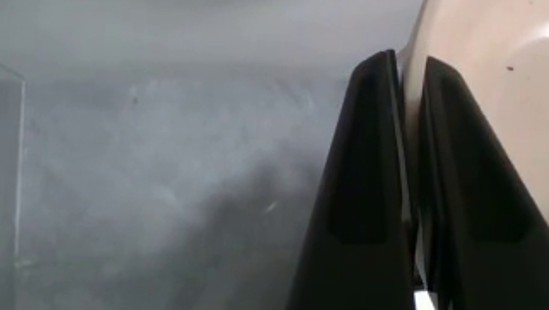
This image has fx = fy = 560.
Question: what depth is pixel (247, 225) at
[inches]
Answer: 32.6in, roughly.

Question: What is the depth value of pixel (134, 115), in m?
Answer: Maybe 0.813m.

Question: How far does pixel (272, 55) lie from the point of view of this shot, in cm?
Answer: Around 59.5cm.

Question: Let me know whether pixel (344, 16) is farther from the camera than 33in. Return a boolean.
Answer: False

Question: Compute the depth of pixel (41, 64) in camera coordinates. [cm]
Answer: It's 62.2cm away.

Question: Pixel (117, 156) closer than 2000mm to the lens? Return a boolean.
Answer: True

